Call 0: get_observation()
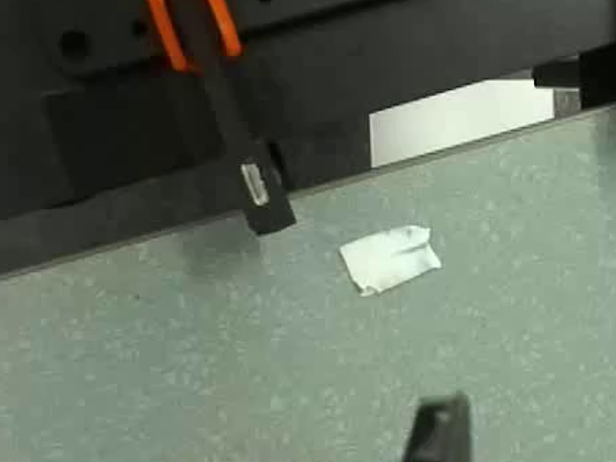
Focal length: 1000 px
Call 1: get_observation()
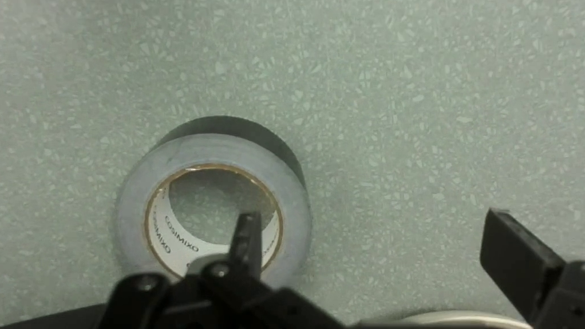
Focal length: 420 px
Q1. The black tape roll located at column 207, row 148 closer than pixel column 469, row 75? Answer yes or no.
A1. yes

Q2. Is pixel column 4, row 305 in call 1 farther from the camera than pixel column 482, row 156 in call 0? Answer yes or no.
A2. no

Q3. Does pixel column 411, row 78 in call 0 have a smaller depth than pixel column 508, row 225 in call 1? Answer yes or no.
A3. no

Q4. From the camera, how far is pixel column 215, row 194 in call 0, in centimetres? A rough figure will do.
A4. 52

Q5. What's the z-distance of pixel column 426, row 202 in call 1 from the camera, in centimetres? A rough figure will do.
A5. 31

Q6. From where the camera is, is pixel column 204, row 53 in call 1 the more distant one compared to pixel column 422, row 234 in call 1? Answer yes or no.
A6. no

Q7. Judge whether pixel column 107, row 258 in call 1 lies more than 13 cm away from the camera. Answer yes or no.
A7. yes

